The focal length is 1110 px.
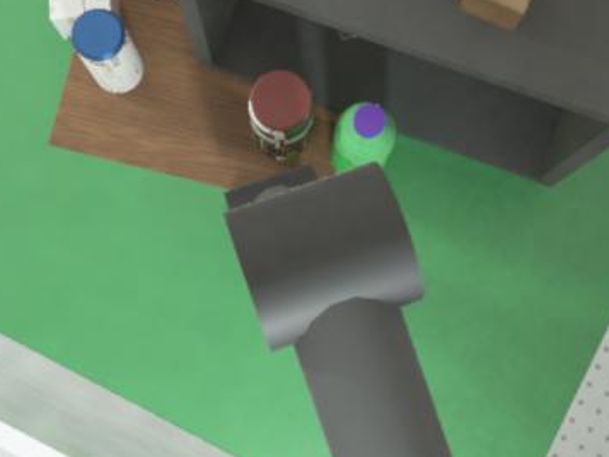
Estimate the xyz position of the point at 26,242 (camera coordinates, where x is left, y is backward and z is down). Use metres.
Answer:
(0.295, -1.174, 0.015)

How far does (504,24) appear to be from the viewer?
885 mm

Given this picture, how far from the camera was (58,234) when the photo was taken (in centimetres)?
117.6

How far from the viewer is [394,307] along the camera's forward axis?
0.575m

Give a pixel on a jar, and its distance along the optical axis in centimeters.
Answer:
[282, 115], 103.8 centimeters

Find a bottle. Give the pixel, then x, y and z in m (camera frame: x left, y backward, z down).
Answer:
[362,137], at (-0.053, -1.017, -0.084)

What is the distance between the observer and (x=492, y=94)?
118.0 cm

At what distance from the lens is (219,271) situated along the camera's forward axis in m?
1.173

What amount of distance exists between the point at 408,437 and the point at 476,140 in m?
0.660

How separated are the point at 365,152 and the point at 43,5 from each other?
0.415 m

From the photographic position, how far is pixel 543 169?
1165 mm

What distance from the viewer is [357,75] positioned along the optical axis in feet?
3.875

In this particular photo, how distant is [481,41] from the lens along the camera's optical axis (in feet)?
2.927

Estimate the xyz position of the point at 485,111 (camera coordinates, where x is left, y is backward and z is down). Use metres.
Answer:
(-0.192, -1.178, -0.124)

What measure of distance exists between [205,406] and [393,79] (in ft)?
1.310
